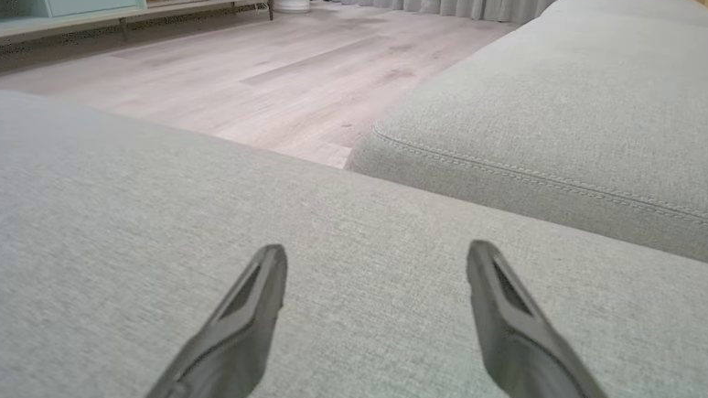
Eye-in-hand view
Which is the far one, point x=296, y=201 or point x=360, y=342? Answer: Point x=296, y=201 lies farther out.
How far is point x=632, y=134 from me, looking through this camera? Answer: Roughly 0.404 m from the viewpoint.
I need to know: is point x=3, y=241 nearer the camera than point x=519, y=162 is? Yes or no? Answer: Yes
